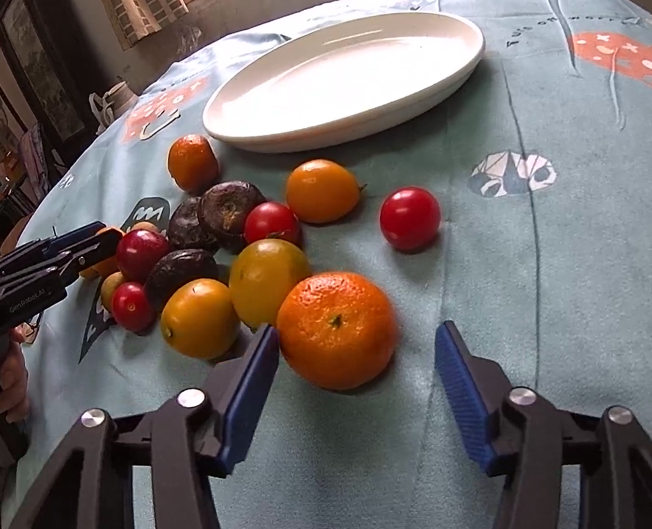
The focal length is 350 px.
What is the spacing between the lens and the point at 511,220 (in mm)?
146

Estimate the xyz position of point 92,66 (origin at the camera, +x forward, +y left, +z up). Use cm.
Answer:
(120.4, 115.5, 90.9)

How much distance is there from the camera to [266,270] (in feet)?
0.478

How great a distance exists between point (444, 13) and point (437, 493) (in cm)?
37.7

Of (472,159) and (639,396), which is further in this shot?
(472,159)

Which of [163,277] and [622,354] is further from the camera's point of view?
[163,277]

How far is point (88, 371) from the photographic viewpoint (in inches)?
7.62

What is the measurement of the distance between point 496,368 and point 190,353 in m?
0.126

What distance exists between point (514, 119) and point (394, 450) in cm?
19.1

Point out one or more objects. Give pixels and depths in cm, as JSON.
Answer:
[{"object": "rough mandarin", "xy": [338, 330], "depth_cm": 11.6}, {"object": "lone cherry tomato", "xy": [409, 216], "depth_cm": 14.9}, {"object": "white oval plate", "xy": [343, 79], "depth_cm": 29.4}]

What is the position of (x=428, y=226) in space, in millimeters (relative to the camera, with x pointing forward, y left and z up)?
(149, -45, 16)

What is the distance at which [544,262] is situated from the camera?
125mm

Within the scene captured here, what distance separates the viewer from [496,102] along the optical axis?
0.633 ft

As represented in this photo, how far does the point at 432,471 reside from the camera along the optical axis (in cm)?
10.0

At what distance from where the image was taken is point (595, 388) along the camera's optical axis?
0.286 ft

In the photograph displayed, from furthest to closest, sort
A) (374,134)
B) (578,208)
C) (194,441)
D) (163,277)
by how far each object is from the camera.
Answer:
(374,134) → (163,277) → (578,208) → (194,441)

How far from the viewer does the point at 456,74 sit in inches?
7.34

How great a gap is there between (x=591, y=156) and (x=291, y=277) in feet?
0.529
